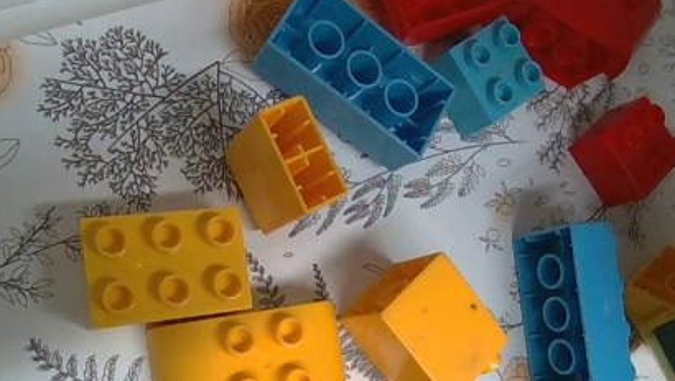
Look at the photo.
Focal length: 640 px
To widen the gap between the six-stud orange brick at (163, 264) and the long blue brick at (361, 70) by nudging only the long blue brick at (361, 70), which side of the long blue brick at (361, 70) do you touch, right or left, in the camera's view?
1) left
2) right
1) left
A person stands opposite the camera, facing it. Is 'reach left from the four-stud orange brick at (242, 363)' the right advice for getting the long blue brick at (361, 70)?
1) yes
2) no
1) yes
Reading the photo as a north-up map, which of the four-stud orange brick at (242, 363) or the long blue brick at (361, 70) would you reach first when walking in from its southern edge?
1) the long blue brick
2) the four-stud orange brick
2) the four-stud orange brick
